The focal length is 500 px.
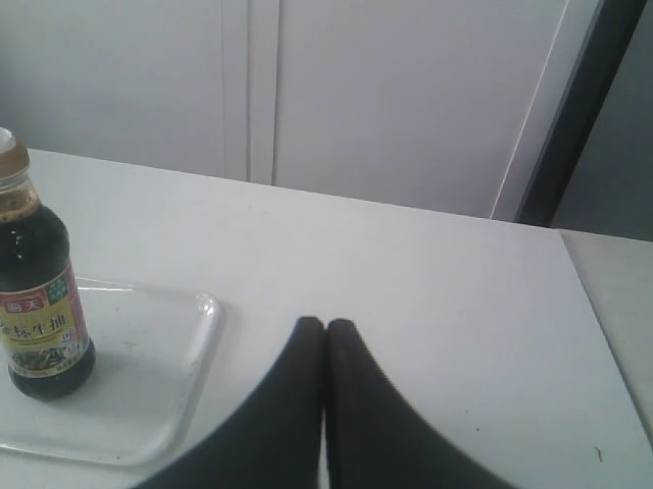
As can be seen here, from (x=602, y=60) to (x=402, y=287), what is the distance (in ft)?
1.80

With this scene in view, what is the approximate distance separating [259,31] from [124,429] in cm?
74.0

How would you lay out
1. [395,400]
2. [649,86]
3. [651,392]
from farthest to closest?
[649,86] > [651,392] > [395,400]

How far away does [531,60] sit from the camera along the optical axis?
884 mm

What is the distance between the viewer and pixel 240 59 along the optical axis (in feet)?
3.20

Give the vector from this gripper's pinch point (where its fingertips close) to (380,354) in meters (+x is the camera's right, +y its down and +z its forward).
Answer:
(0.056, 0.102, 0.388)

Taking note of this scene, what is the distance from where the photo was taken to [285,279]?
23.24 inches

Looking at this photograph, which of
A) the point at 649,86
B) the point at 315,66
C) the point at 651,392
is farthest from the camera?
the point at 315,66

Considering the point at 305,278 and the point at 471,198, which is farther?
the point at 471,198

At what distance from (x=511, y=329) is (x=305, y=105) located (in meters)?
0.63

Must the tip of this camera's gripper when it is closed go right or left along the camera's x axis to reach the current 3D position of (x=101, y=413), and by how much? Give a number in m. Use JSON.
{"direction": "left", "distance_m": 0.191}

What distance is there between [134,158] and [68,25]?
29.5 centimetres

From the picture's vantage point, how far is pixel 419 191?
1072 millimetres

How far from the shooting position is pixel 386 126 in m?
1.00

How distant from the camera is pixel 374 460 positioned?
0.06 meters

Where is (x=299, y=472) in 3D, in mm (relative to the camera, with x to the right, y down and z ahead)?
(-3, 30, 61)

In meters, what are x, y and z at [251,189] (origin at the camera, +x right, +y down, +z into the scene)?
(-0.110, -0.048, 0.750)

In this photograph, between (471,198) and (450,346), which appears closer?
(450,346)

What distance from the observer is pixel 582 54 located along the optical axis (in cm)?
85.5

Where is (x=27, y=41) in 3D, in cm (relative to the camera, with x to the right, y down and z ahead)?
(-61.2, -37.2, 104.3)

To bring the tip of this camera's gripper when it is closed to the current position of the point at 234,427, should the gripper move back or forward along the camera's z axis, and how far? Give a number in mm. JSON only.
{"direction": "back", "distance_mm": 48}

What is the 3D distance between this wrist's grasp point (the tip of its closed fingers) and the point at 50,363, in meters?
0.38

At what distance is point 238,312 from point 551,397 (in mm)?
322

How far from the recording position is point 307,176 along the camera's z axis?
1105 mm

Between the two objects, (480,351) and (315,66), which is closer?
(480,351)

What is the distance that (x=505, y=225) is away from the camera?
71.9cm
